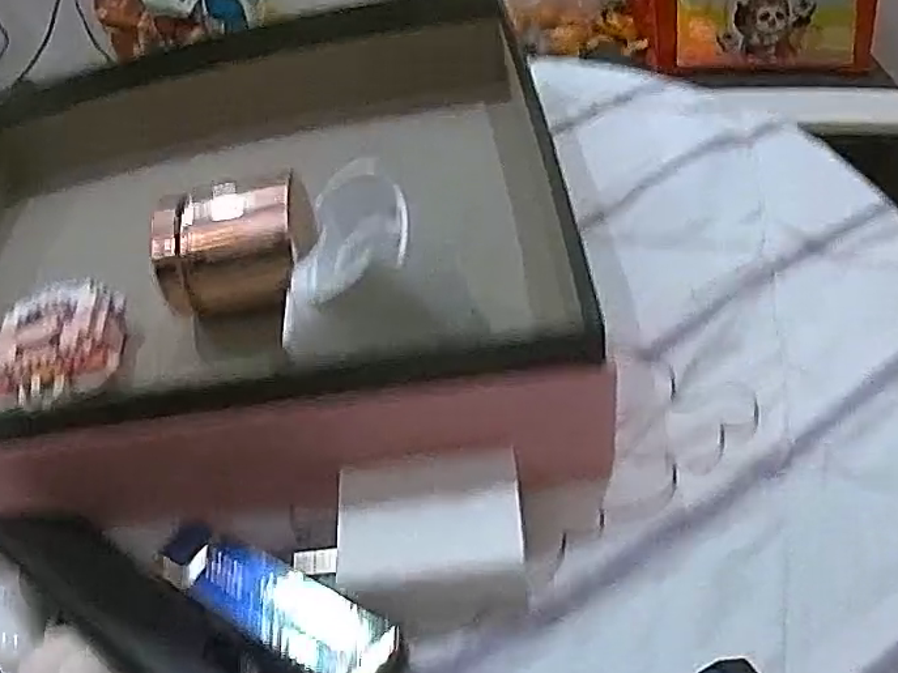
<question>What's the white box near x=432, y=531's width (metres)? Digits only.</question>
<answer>0.049</answer>
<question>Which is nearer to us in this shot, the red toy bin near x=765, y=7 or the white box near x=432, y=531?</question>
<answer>white box</answer>
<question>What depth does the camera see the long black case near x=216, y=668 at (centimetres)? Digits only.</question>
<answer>18.3</answer>
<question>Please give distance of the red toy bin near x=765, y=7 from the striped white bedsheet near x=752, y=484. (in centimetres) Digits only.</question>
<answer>90.1</answer>
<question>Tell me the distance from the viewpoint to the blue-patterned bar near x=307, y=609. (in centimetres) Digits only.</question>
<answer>21.1</answer>
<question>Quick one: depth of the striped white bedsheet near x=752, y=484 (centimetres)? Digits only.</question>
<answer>20.9</answer>
